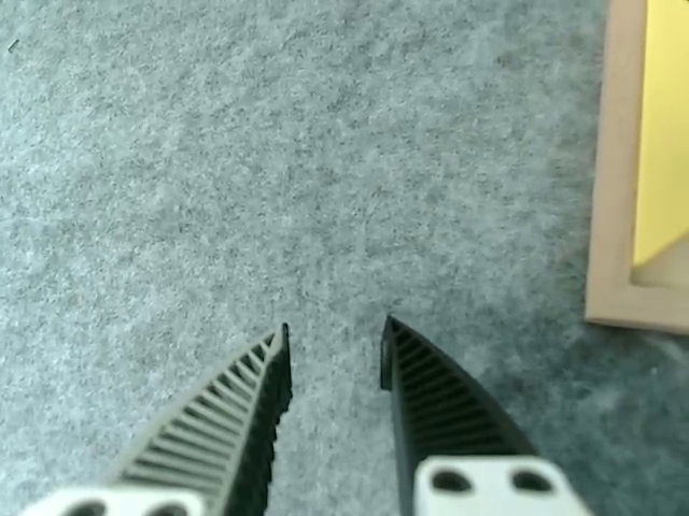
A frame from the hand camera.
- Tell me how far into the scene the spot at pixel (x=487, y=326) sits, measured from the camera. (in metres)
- About 0.145m.
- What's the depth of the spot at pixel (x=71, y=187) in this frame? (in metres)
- About 0.219m.
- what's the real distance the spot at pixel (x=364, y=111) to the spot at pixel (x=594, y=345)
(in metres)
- About 0.109m.
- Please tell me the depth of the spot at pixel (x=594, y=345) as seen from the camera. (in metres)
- About 0.134m.
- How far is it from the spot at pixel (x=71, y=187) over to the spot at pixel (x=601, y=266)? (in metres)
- About 0.214m.
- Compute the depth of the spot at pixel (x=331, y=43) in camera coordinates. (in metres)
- About 0.192m.
